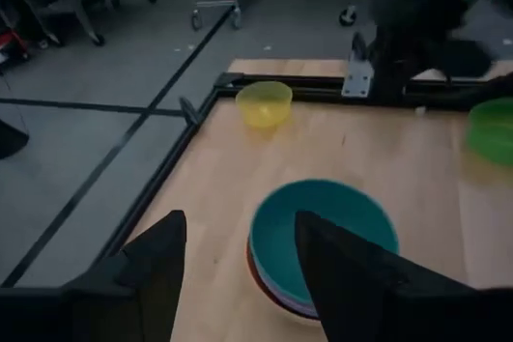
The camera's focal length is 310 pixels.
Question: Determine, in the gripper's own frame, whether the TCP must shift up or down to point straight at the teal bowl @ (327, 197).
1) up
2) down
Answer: 2

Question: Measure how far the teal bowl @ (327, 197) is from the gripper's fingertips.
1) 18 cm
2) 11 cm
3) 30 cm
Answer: 3

